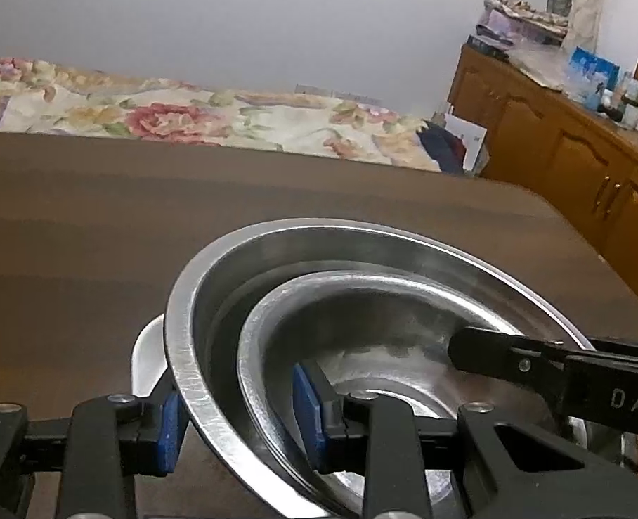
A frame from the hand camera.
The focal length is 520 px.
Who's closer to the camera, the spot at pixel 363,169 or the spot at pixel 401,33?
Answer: The spot at pixel 363,169.
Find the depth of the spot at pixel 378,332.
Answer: ~22.2 cm.
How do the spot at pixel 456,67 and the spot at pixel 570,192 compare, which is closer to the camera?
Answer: The spot at pixel 570,192.
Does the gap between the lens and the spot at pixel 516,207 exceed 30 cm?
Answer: Yes.
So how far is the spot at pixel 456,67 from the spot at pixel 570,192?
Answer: ~101.5 cm.
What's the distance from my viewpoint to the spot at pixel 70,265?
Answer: ~30.8 cm.
